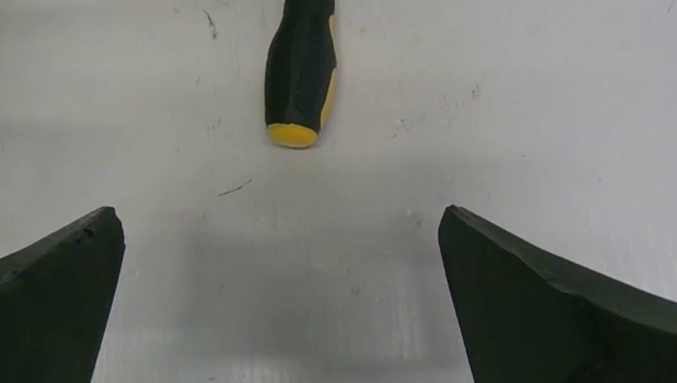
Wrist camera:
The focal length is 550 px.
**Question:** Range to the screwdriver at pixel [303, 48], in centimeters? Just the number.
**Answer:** 18.6

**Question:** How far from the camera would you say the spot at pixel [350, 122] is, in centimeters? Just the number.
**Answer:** 20.4

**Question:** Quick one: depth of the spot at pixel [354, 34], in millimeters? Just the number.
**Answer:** 210

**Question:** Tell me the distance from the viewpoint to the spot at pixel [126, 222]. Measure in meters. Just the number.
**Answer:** 0.200

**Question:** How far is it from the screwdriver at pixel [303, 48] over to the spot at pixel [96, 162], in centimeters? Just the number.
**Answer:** 9.2

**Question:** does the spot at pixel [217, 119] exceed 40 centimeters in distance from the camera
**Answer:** No.

